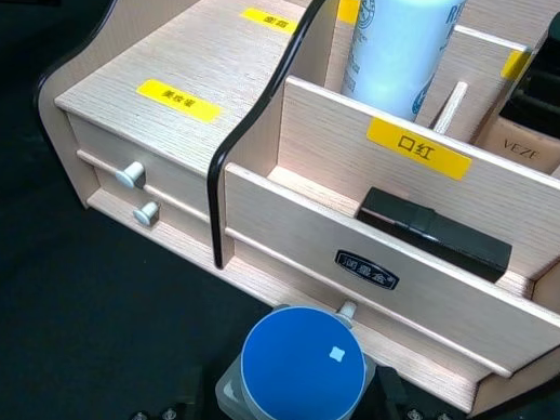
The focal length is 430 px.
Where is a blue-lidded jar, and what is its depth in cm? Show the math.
Location: (298, 377)
Opposite edges: (243, 345), (353, 413)
Apparent size = √((353 - 243)² + (413 - 345)²) = 129 px
True size ≈ 5.3 cm
Depth = focal length × true size / apparent size = 430 × 5.3 / 129 = 17.7 cm
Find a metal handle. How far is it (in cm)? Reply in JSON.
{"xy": [347, 311], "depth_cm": 23.0}
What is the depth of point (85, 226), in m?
0.28
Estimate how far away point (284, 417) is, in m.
0.17
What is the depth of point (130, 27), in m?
0.25
